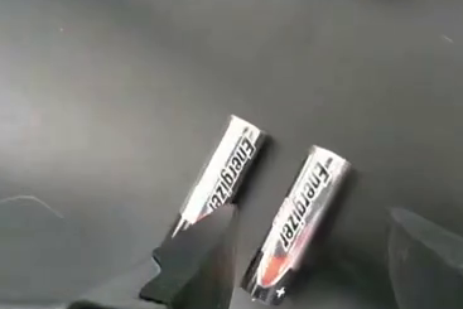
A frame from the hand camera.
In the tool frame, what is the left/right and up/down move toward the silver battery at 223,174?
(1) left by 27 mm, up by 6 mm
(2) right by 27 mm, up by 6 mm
1
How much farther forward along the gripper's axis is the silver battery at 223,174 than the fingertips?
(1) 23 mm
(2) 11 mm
1
